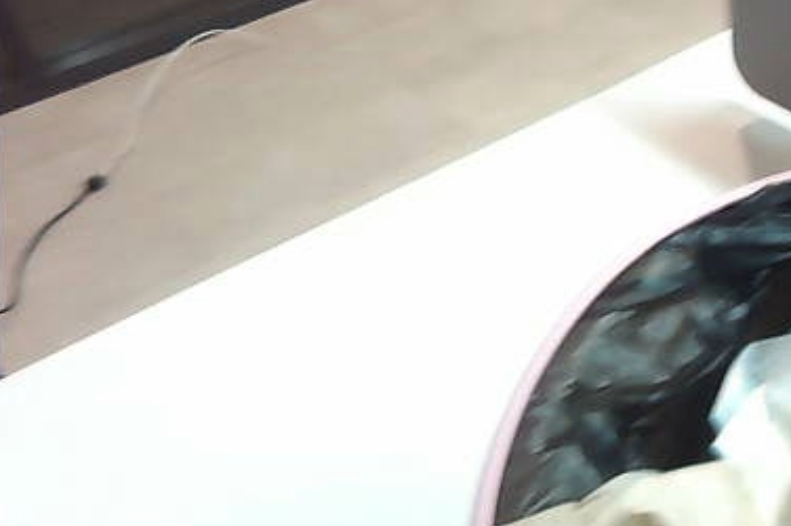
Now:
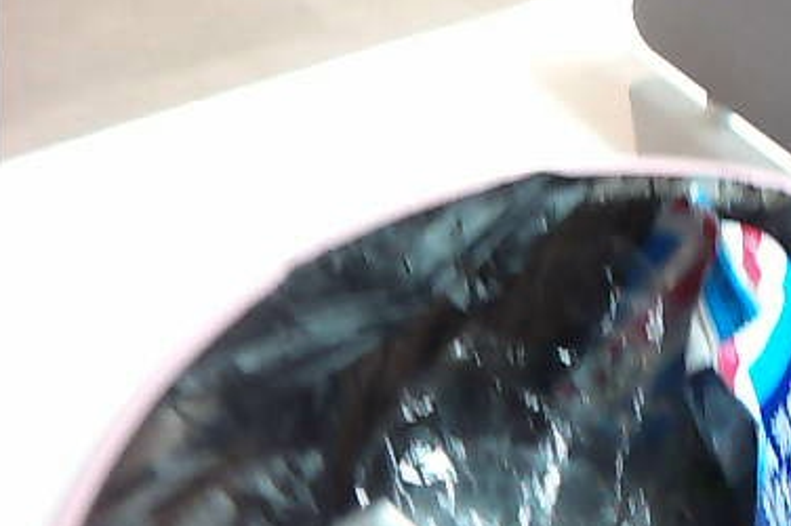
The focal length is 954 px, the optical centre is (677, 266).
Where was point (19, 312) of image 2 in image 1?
[239, 392]
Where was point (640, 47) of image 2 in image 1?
[745, 95]
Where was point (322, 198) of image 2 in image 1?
[476, 267]
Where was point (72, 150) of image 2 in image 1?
[268, 254]
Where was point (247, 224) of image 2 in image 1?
[415, 297]
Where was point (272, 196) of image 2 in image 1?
[434, 271]
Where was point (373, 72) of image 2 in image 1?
[508, 153]
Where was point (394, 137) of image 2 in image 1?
[532, 206]
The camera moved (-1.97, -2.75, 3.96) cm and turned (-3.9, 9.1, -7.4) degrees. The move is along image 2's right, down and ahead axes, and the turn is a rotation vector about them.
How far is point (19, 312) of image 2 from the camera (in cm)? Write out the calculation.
Match in image 1: (239, 392)
Lens distortion: small
Corrected for the turn = (239, 392) rotated by (3.9, -9.1, 7.4) degrees = (33, 262)
Parallax in y = 262 - 312 = -50 px
Pixels from centre = 262 - 266 = -4 px
Depth = (focal length * move down - pixels from centre * move ahead) / parallax = (954 * (-2.75) - (-4) * 3.96) / (-50) = (-2623.5 - (-15.84)) / (-50) = -2607.66 / (-50) = 52.2 cm
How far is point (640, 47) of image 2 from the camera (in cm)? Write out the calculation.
Match in image 1: (745, 95)
Lens distortion: small
Corrected for the turn = (745, 95) rotated by (3.9, -9.1, 7.4) degrees = (619, 28)
Parallax in x = 619 - 640 = -21 px
Pixels from centre = 619 - 677 = -58 px
Depth = (focal length * move right - pixels from centre * move ahead) / parallax = (954 * (-1.97) - (-58) * 3.96) / (-21) = (-1879.38 - (-229.68)) / (-21) = -1649.7 / (-21) = 78.6 cm
